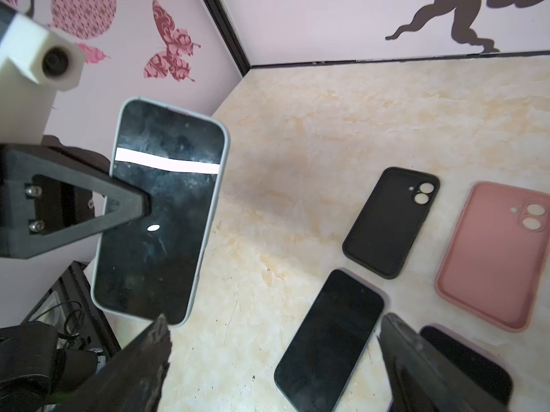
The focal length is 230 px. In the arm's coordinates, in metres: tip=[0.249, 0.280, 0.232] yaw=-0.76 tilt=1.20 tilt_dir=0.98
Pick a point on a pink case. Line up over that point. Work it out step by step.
Pink case: at (496, 252)
Going straight down, the gripper lands at: (352, 370)
Error right in the image ≈ 0.173 m
Error up in the image ≈ 0.090 m
Image right, in the arm's axes = (cos(yaw), sin(yaw)) = (cos(-0.76), sin(-0.76)) = (0.725, -0.689)
Image up, in the arm's axes = (-sin(yaw), cos(yaw)) = (0.689, 0.725)
Move = error right × image right + error up × image up = 0.173 × (0.725, -0.689) + 0.090 × (0.689, 0.725) = (0.187, -0.054) m
Target = tip + move = (0.249, 0.280) + (0.187, -0.054) = (0.436, 0.226) m
Distance to move = √(0.187² + (-0.054)²) = 0.195 m
Lined up to begin with (within 0.02 m)? 0.195 ≥ 0.02, so no
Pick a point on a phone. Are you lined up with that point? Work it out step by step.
Phone: at (161, 210)
Going straight down, the gripper lands at: (352, 370)
Error right in the image ≈ -0.082 m
Error up in the image ≈ 0.076 m
Image right, in the arm's axes = (cos(yaw), sin(yaw)) = (cos(-0.76), sin(-0.76)) = (0.725, -0.689)
Image up, in the arm's axes = (-sin(yaw), cos(yaw)) = (0.689, 0.725)
Move = error right × image right + error up × image up = -0.082 × (0.725, -0.689) + 0.076 × (0.689, 0.725) = (-0.007, 0.112) m
Target = tip + move = (0.249, 0.280) + (-0.007, 0.112) = (0.242, 0.392) m
Distance to move = √((-0.007)² + 0.112²) = 0.112 m
Lined up (within 0.02 m)? 0.112 ≥ 0.02, so no
